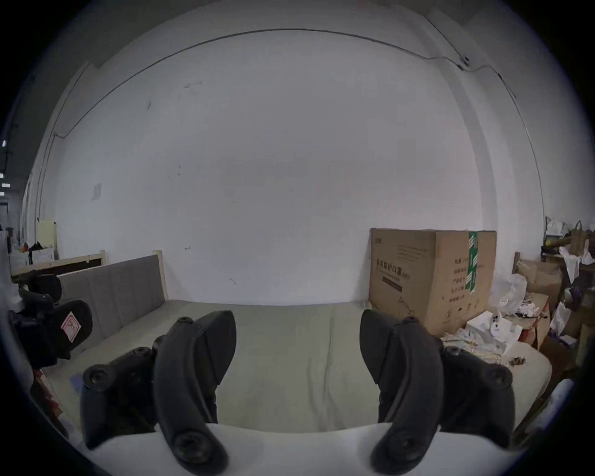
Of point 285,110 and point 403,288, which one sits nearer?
point 403,288

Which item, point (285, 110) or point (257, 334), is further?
point (285, 110)

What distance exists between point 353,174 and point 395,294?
781 mm

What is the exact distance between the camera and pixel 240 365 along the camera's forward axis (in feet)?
1.718

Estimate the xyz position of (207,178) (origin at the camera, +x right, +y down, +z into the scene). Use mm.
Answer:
(-615, -407, 1060)

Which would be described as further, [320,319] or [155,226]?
[155,226]

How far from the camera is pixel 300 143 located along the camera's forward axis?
1063 millimetres

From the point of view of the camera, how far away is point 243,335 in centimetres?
73.3

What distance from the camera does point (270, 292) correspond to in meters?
1.106

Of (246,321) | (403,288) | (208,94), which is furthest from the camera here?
(208,94)

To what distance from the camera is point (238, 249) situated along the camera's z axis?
108.9 cm

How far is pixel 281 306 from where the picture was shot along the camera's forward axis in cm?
108.8

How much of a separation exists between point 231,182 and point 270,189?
0.879ft

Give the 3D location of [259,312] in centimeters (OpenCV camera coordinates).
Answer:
(-22.8, 45.0, 99.2)

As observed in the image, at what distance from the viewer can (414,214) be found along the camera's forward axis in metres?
1.084

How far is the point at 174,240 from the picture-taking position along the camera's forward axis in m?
1.073

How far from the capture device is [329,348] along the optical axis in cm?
63.5

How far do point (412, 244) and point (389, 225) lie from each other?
469mm

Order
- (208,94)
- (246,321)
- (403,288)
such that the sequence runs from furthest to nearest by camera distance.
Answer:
1. (208,94)
2. (246,321)
3. (403,288)

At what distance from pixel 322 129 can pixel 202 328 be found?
4.214 ft

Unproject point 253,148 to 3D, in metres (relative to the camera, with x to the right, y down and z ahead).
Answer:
(-0.293, -0.598, 1.058)

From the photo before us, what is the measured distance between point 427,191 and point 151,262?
2.070m

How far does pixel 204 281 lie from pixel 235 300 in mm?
257
